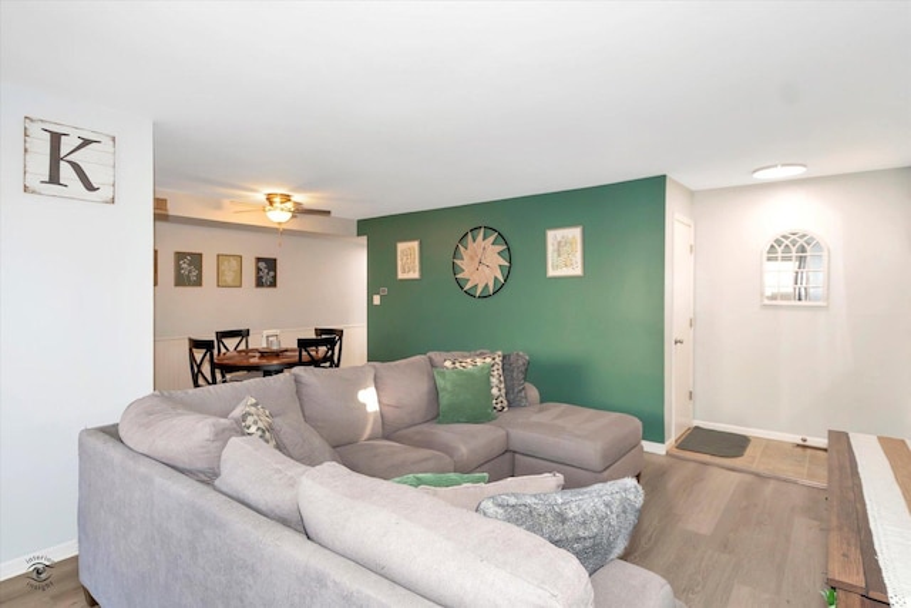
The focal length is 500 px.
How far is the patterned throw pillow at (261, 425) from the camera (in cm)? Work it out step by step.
Edges: (248, 397), (277, 447)
Actual span: about 22.3 cm
Span in the image = sqrt((277 - 248)^2 + (447 - 397)^2) = 58 px
Distance from the camera = focal length * actual span / span in the image = 500 * 22.3 / 58 = 192.2 cm
